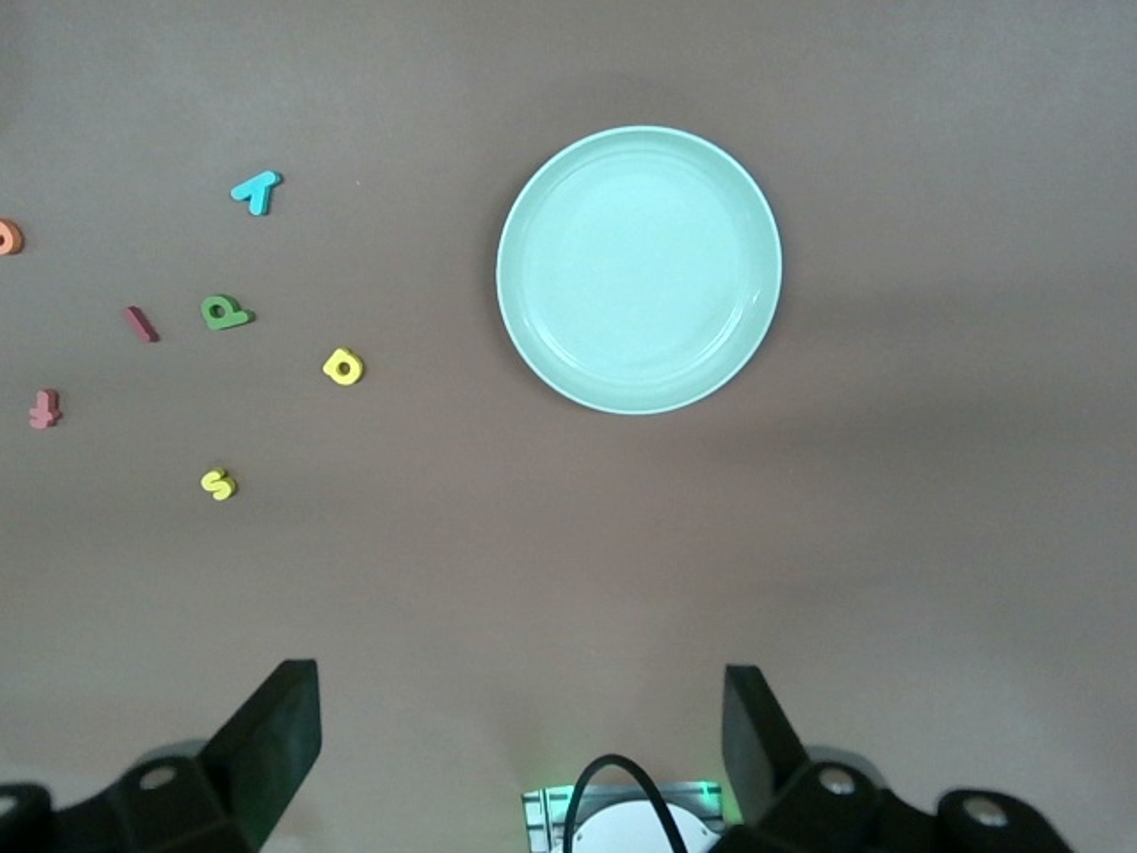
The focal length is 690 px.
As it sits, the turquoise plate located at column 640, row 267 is 0.022 m tall.
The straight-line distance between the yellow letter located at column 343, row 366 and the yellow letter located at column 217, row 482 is 0.147 m.
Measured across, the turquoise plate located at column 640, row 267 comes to 0.196 m.
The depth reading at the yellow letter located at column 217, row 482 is 0.555 m.
